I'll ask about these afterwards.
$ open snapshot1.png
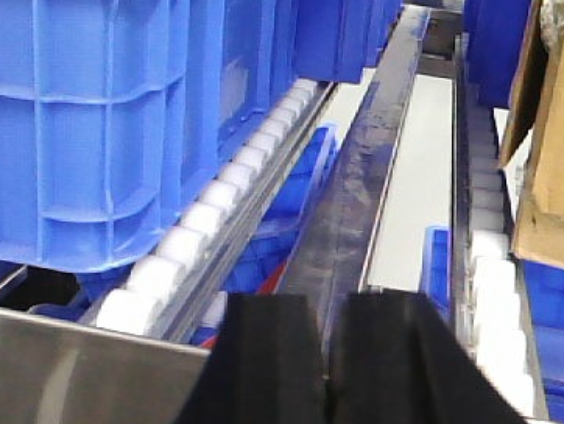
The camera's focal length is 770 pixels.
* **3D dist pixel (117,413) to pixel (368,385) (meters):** 0.241
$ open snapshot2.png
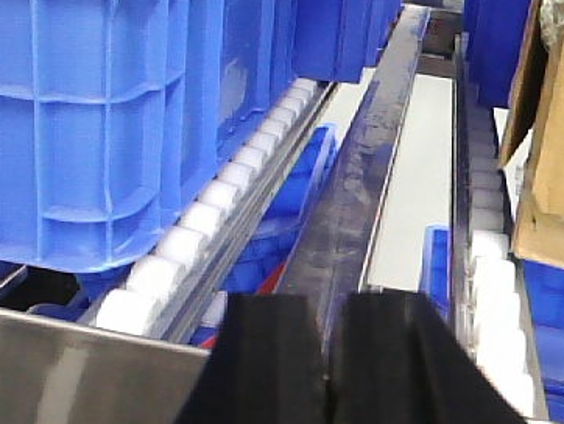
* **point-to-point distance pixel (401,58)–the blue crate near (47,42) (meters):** 0.526
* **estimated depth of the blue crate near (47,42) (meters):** 0.335
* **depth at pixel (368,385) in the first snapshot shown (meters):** 0.094
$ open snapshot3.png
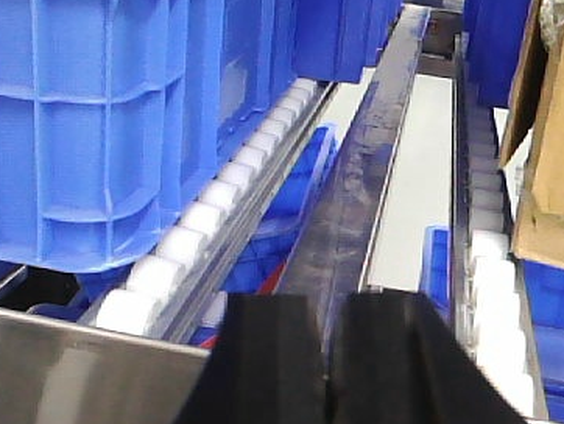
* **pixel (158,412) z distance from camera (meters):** 0.313
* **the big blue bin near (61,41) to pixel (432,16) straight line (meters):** 0.898
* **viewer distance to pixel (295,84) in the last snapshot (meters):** 0.744
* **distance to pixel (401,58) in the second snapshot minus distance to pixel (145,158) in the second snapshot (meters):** 0.410
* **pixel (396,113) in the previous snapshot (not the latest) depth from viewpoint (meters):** 0.617
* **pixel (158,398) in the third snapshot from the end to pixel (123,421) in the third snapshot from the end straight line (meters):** 0.017
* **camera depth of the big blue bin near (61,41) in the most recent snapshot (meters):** 0.335
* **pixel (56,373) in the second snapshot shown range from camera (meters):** 0.317
